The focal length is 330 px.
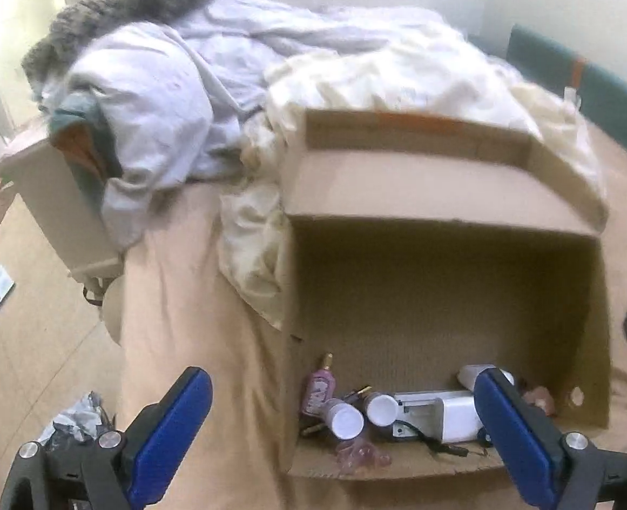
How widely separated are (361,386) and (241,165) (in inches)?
15.96

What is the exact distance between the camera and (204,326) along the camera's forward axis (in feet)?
1.151

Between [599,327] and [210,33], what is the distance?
0.906m

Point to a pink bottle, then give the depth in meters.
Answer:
[319,390], 0.281 meters

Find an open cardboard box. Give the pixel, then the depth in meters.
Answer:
[432, 253], 0.298 meters

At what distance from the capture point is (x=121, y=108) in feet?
1.164

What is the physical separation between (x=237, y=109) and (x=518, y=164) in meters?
0.462

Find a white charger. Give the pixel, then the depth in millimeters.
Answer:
[449,412], 238 millimeters

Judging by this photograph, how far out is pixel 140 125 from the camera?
14.64 inches

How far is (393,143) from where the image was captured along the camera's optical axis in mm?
369

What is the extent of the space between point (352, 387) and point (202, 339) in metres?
0.167

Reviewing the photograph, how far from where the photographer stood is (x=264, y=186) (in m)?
0.424

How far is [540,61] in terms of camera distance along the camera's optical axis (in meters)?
0.984

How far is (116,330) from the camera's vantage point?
2.556ft

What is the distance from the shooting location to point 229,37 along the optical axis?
658 millimetres

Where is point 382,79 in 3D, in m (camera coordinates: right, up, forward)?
(0.087, 0.236, 0.394)

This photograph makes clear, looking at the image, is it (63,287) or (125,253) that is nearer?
(125,253)

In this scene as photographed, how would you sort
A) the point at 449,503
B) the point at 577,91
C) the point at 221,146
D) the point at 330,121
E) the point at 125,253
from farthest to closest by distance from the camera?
the point at 577,91 > the point at 221,146 > the point at 125,253 > the point at 330,121 > the point at 449,503

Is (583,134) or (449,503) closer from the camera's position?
(449,503)

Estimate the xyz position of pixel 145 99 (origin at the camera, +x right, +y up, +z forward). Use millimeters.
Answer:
(-227, 208, 369)
